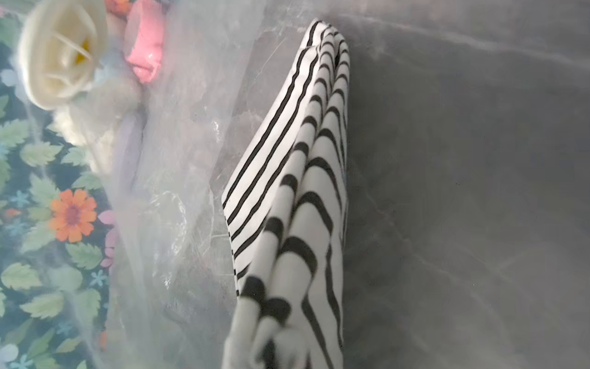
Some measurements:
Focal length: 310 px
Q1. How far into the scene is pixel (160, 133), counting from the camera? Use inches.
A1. Roughly 18.8 in.

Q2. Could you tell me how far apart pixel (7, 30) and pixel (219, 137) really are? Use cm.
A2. Best guess: 55.7 cm.

